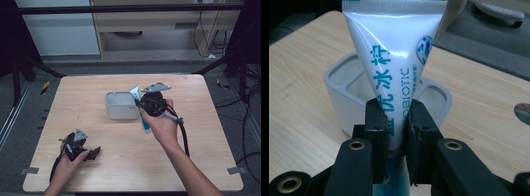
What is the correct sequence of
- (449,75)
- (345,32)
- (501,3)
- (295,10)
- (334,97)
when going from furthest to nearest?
(295,10) → (501,3) → (345,32) → (449,75) → (334,97)

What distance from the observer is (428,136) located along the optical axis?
77mm

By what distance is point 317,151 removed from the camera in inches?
11.31

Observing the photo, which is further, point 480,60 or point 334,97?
point 480,60

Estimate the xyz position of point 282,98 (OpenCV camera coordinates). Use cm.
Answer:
(-21.9, 0.1, 34.7)

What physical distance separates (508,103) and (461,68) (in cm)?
11.1

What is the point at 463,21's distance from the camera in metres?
1.799

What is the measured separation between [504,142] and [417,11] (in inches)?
11.92

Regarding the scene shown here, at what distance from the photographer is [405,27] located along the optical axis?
8.5cm

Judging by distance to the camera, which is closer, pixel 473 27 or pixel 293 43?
pixel 293 43

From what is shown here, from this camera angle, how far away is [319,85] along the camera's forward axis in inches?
14.70

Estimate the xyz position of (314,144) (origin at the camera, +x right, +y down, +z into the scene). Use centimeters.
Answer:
(-13.3, 7.3, 29.3)

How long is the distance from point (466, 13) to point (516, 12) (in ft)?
1.263

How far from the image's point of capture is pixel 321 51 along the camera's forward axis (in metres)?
0.445

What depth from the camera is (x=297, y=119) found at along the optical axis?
0.321 meters

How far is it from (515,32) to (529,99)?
1.578m

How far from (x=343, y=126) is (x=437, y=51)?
0.287 metres

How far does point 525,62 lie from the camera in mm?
1469

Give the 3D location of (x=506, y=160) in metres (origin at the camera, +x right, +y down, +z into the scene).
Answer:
(0.155, 0.091, 0.305)

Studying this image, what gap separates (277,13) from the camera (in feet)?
4.505

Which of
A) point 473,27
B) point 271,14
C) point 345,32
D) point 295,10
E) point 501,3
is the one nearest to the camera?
point 345,32

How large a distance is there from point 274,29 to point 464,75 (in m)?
1.559

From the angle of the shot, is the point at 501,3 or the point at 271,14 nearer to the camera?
the point at 501,3
